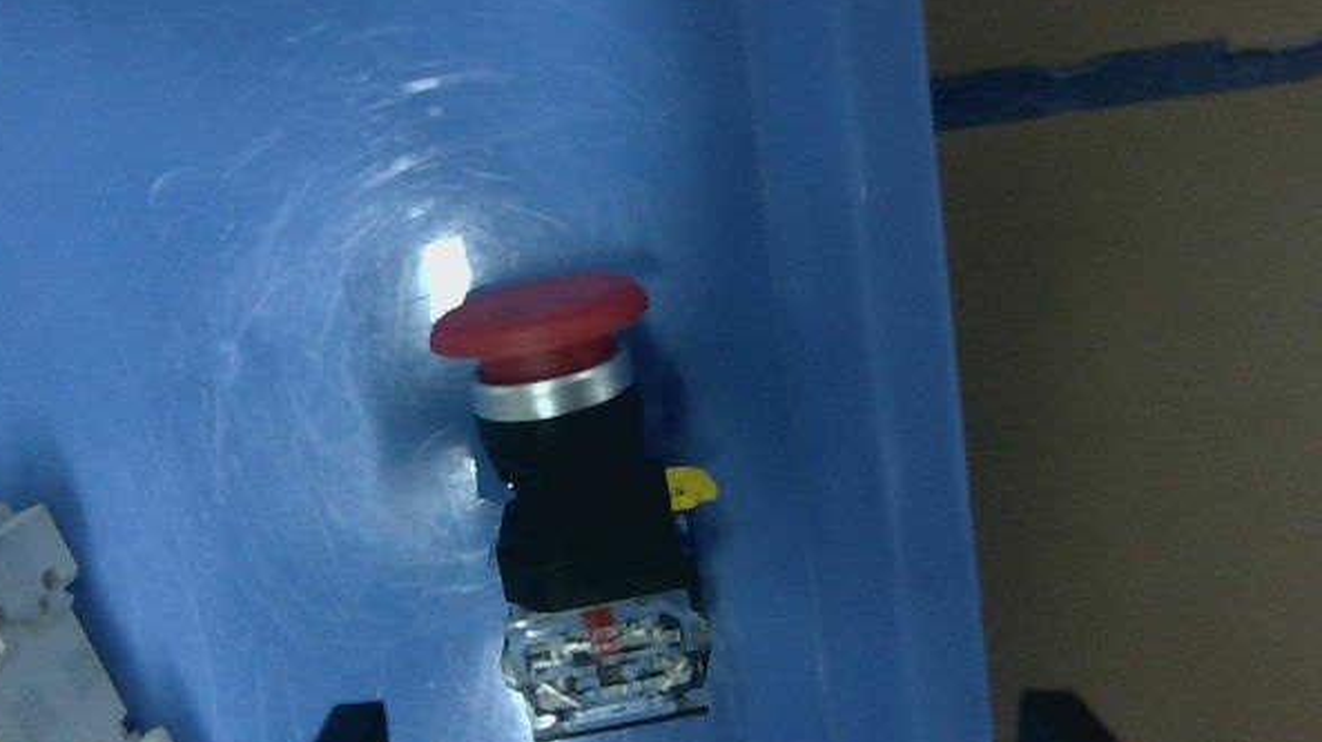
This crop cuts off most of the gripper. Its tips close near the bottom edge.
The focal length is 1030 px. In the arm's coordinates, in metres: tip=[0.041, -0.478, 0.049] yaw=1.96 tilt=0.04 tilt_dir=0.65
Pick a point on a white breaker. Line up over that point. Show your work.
White breaker: pixel (32, 707)
Spot straight below the gripper: (684, 652)
Gap right in the picture ≈ -0.119 m
Gap up in the picture ≈ -0.009 m
Picture right, in the arm's axes = (cos(yaw), sin(yaw)) = (cos(1.96), sin(1.96)) = (-0.379, 0.925)
Picture up, in the arm's axes = (-sin(yaw), cos(yaw)) = (-0.925, -0.379)
Move = gap right × picture right + gap up × picture up = -0.119 × (-0.379, 0.925) + (-0.009) × (-0.925, -0.379) = (0.053, -0.107) m
Goal = tip + move = (0.041, -0.478) + (0.053, -0.107) = (0.094, -0.585) m
Length of the move = √(0.053² + (-0.107)²) = 0.119 m
Lined up already (within 0.02 m)? 0.119 ≥ 0.02, so no
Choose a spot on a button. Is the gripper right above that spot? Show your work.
Button: pixel (576, 482)
Spot straight below the gripper: (684, 652)
Gap right in the picture ≈ -0.018 m
Gap up in the picture ≈ 0.031 m
Picture right, in the arm's axes = (cos(yaw), sin(yaw)) = (cos(1.96), sin(1.96)) = (-0.379, 0.925)
Picture up, in the arm's axes = (-sin(yaw), cos(yaw)) = (-0.925, -0.379)
Move = gap right × picture right + gap up × picture up = -0.018 × (-0.379, 0.925) + 0.031 × (-0.925, -0.379) = (-0.022, -0.028) m
Goal = tip + move = (0.041, -0.478) + (-0.022, -0.028) = (0.019, -0.506) m
Length of the move = √((-0.022)² + (-0.028)²) = 0.036 m
Lined up (within 0.02 m)? 0.036 ≥ 0.02, so no
